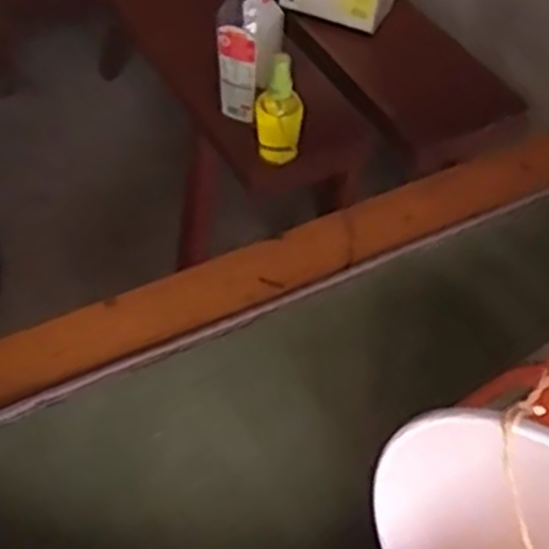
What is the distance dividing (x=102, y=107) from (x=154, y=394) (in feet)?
4.16

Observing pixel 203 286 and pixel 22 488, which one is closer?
pixel 22 488

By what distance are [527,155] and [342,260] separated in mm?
162

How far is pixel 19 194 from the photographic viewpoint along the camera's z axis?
1.50 meters

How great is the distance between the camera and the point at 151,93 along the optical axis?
5.493ft

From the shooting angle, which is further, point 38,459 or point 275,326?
point 275,326

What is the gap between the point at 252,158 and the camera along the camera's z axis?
89.8 centimetres

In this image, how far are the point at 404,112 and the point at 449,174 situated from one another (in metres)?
0.40

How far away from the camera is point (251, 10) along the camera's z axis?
81.5 centimetres

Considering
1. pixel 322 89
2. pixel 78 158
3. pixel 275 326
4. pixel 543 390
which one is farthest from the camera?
pixel 78 158

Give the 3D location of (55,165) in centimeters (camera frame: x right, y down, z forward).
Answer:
(-39.3, -19.9, 153.6)

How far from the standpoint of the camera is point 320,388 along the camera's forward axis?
1.483 ft

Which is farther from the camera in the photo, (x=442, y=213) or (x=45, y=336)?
(x=442, y=213)

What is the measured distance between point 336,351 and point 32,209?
1148 millimetres

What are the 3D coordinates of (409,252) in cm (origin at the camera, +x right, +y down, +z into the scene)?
(8.1, -1.4, 50.4)

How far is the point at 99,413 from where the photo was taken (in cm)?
44.2

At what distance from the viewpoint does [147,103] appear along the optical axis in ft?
5.46

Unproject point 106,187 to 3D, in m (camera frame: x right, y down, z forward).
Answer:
(-0.301, -0.160, 1.534)

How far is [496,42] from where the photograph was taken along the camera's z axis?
107.6 centimetres

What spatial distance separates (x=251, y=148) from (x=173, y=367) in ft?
1.56

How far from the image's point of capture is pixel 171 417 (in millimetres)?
443

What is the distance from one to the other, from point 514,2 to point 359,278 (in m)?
0.71

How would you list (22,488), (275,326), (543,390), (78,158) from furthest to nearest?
(78,158) > (275,326) > (22,488) > (543,390)
